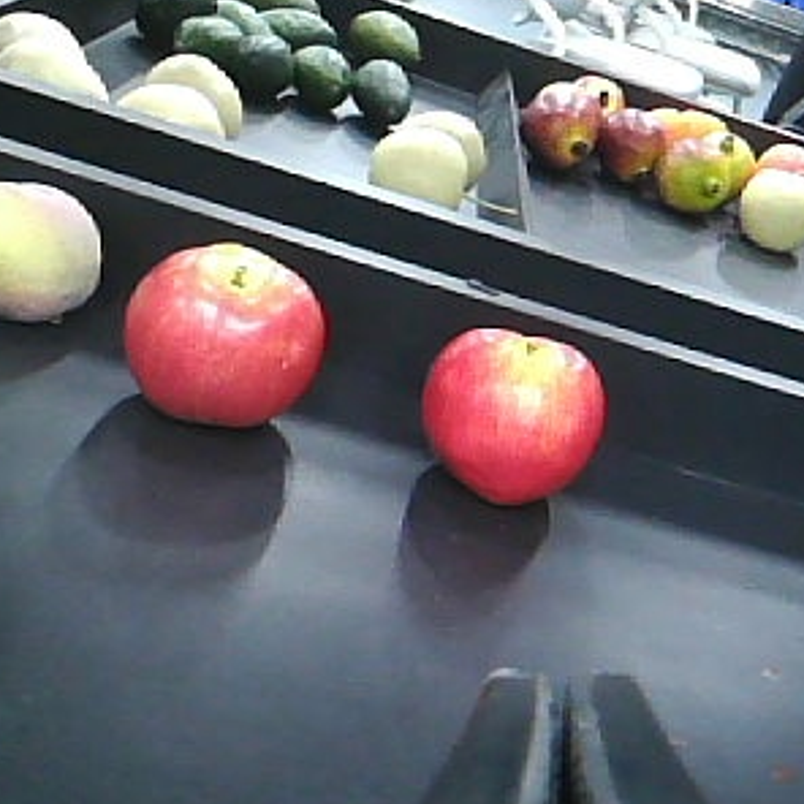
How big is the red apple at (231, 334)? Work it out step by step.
True span ~ 9.8 cm
Edges: (126, 334), (324, 334)
Span in the image = 324 - 126 = 198 px
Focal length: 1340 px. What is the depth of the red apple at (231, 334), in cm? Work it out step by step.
Distance from the camera = focal length * true span / span in the image = 1340 * 9.8 / 198 = 66.3 cm
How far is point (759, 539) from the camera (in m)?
0.80
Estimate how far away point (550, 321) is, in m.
0.81
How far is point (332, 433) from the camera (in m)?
0.75
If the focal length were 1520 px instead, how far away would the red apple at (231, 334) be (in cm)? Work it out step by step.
Distance from the camera = focal length * true span / span in the image = 1520 * 9.8 / 198 = 75.2 cm
